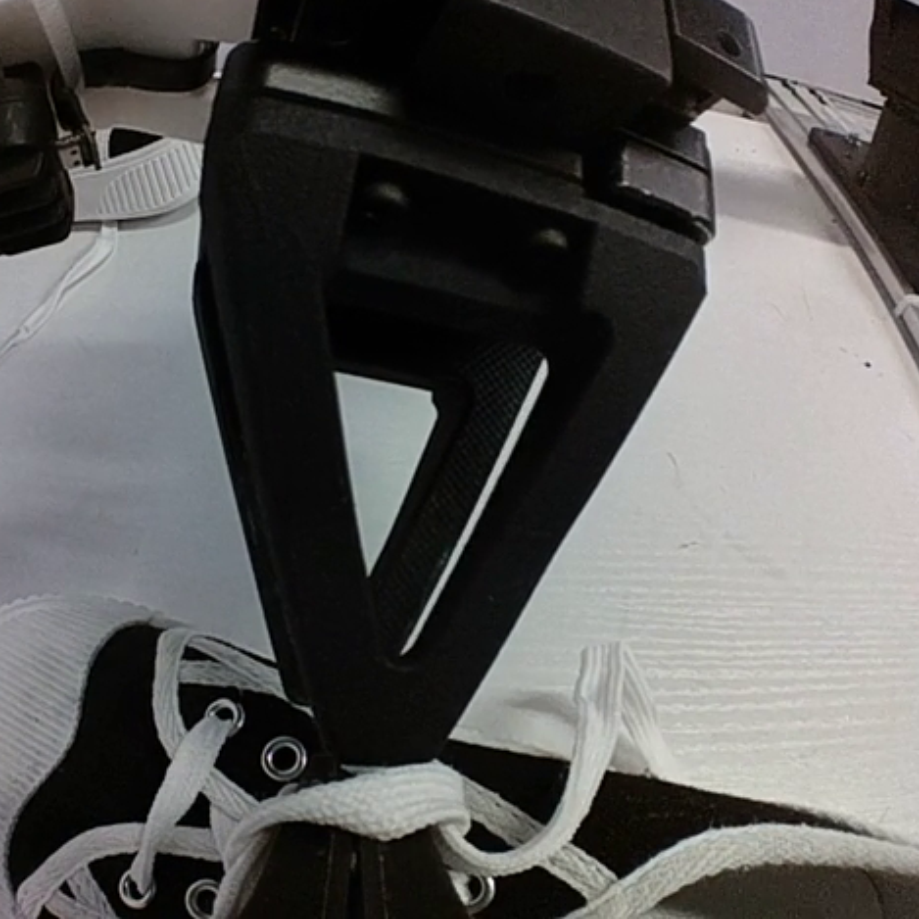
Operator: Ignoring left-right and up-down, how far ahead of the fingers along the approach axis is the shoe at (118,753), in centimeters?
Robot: Around 2 cm
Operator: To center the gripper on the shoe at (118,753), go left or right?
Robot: Left
